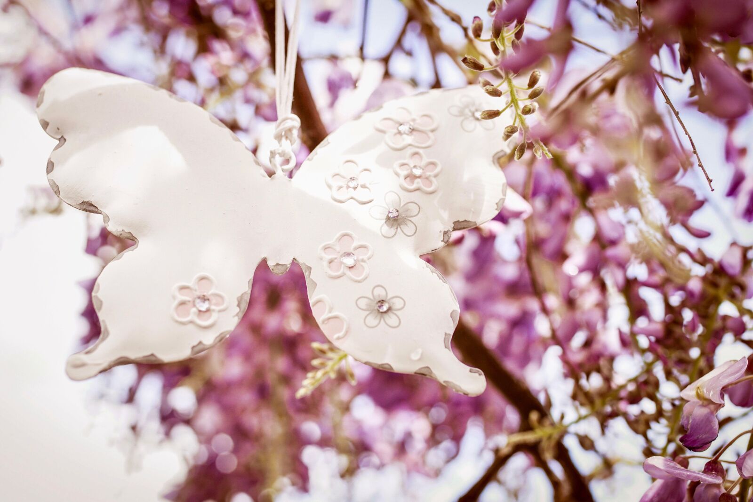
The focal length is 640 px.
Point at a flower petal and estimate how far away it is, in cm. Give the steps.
Location: (676, 471)
Edge pixels: (643, 464), (721, 481)
Span in pixels = sqrt((721 - 643)^2 + (481 - 464)^2) = 80 px
Physical span: about 2.0 cm
Distance = focal length * physical span / span in pixels = 640 * 2.0 / 80 = 16.0 cm
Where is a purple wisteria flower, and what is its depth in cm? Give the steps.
Location: (707, 404)
Edge pixels: (686, 447), (729, 361)
Span in pixels = sqrt((729 - 686)^2 + (447 - 361)^2) = 96 px
Physical span: about 2.4 cm
Distance = focal length * physical span / span in pixels = 640 * 2.4 / 96 = 16.0 cm
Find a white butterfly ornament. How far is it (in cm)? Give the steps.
Location: (271, 219)
Edge pixels: (52, 189), (493, 215)
Span in pixels = sqrt((493 - 52)^2 + (215 - 189)^2) = 442 px
Physical span: about 10.5 cm
Distance = focal length * physical span / span in pixels = 640 * 10.5 / 442 = 15.2 cm
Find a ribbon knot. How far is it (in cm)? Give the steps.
Location: (284, 143)
Edge pixels: (278, 171), (290, 114)
Span in pixels = sqrt((290 - 278)^2 + (171 - 114)^2) = 58 px
Physical span: about 1.5 cm
Distance = focal length * physical span / span in pixels = 640 * 1.5 / 58 = 16.6 cm
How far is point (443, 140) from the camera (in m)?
0.168
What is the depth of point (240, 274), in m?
0.149
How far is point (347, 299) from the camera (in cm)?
14.9
